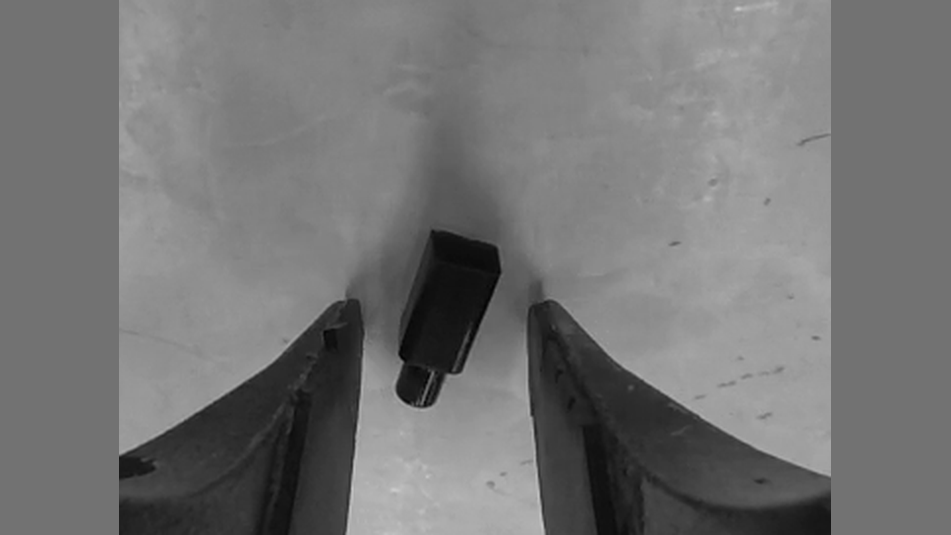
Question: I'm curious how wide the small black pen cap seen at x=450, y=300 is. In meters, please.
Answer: 0.014 m

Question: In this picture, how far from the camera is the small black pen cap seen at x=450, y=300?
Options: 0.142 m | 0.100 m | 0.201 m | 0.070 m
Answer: 0.142 m

